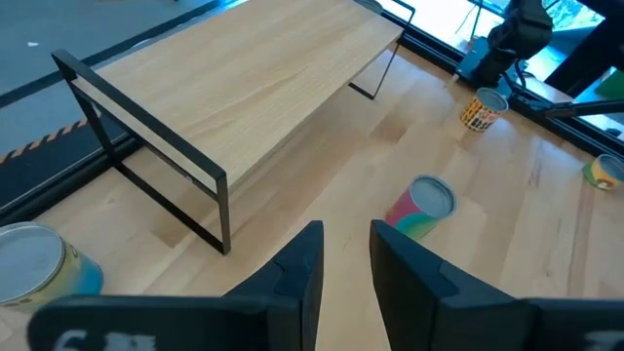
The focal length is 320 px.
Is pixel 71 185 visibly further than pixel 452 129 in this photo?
No

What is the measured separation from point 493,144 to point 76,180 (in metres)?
0.688

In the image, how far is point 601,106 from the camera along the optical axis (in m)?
0.597

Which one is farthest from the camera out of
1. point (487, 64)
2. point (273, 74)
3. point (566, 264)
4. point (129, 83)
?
point (487, 64)

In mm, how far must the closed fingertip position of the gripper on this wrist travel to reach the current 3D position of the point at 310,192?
357

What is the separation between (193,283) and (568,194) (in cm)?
65.3

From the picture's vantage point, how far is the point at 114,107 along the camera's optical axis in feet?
0.965

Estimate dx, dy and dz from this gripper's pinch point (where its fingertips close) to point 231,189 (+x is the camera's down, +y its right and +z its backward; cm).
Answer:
(-0.9, -8.4, -17.3)

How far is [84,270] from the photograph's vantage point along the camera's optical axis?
0.993 ft

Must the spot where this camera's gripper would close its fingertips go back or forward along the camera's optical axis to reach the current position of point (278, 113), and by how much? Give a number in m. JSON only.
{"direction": "forward", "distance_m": 0.227}

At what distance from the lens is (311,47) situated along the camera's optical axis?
1.362ft

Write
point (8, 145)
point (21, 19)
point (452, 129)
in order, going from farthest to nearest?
point (21, 19) > point (8, 145) > point (452, 129)

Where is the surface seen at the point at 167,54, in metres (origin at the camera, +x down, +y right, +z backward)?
(-0.139, -0.165, -0.350)

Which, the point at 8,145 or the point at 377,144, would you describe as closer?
the point at 377,144

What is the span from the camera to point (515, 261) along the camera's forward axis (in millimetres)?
473

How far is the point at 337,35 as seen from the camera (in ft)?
1.453

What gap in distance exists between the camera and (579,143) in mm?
659

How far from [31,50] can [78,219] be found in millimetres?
1834

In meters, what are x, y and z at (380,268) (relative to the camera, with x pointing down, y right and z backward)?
(0.026, 0.019, -0.091)

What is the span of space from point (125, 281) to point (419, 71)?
0.662 metres

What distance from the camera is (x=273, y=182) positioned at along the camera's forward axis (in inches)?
18.22

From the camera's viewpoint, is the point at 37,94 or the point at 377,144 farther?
the point at 37,94

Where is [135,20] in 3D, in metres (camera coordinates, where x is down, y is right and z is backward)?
(-0.950, -1.080, -1.880)

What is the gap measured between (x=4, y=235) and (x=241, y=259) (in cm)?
22.0

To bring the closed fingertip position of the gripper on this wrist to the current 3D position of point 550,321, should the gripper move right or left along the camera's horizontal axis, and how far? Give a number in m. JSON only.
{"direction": "right", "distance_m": 0.016}

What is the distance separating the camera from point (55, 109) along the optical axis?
56.76 inches

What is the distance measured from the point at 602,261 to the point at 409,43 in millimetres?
558
